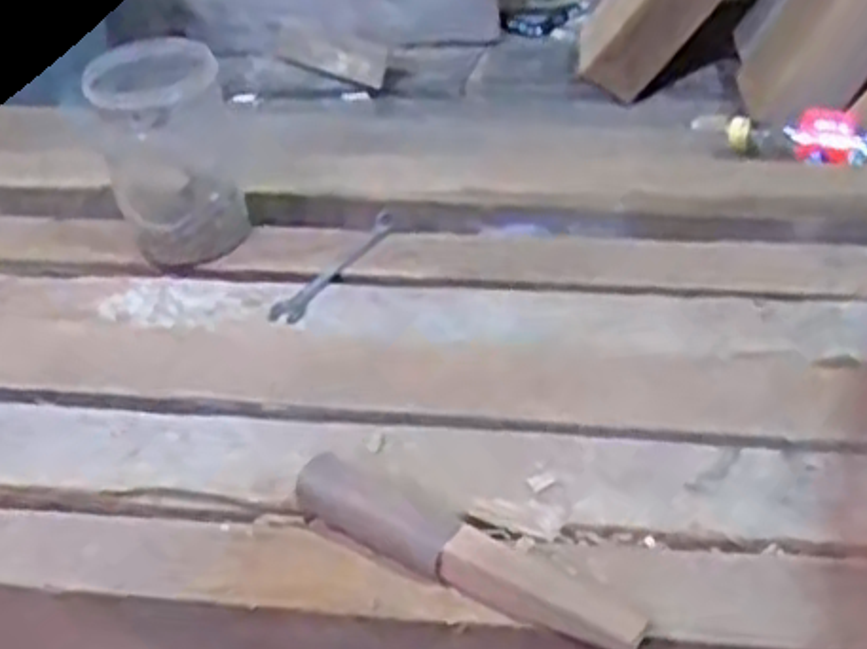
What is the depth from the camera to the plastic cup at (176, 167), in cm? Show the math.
Opposite edges: (143, 38), (191, 266)
Physical size across the view ≈ 18.4 cm
Apparent size = sqrt((191 - 143)^2 + (266 - 38)^2) = 233 px
Focal length ≈ 1130 px
Distance from the camera = focal length * physical size / apparent size = 1130 * 18.4 / 233 = 89.2 cm
